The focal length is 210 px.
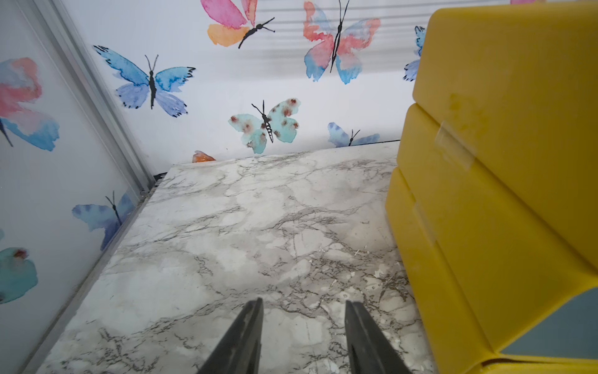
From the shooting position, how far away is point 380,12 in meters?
0.370

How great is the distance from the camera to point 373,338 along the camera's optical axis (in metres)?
0.069

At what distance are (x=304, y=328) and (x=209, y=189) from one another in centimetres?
28.0

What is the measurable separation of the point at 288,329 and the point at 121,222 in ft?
1.256

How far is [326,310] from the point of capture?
216 millimetres

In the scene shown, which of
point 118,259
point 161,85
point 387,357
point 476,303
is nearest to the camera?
point 387,357

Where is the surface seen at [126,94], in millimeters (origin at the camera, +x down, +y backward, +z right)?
(-158, -367, -308)

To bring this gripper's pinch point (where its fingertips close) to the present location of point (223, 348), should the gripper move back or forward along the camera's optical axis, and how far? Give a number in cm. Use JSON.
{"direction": "back", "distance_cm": 2.8}

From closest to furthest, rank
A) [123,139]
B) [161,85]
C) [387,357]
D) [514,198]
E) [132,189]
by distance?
[387,357] < [514,198] < [161,85] < [123,139] < [132,189]

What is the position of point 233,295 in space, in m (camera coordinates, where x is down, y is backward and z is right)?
(0.109, -0.232, -0.076)

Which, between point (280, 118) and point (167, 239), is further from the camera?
point (280, 118)

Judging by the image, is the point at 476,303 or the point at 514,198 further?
the point at 476,303

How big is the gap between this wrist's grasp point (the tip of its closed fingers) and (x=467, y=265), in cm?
11.6

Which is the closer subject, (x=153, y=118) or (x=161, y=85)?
(x=161, y=85)

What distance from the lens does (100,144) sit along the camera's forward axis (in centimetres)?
36.6

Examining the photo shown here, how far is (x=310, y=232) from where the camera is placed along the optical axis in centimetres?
29.7

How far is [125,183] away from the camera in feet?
1.341

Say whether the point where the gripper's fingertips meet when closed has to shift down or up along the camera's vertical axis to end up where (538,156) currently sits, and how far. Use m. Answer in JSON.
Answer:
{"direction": "up", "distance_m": 0.065}

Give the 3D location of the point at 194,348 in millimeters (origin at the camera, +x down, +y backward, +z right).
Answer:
(138, -195, -101)

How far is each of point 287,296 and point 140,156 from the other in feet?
1.359

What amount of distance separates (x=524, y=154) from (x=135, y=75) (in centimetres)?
49.4

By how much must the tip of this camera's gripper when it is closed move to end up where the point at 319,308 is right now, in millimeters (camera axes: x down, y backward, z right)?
(64, -122, 18)

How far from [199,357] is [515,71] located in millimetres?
294

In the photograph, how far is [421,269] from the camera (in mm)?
196

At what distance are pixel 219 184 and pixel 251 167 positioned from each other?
72mm

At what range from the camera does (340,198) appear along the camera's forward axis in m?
0.347

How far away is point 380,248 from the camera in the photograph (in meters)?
0.270
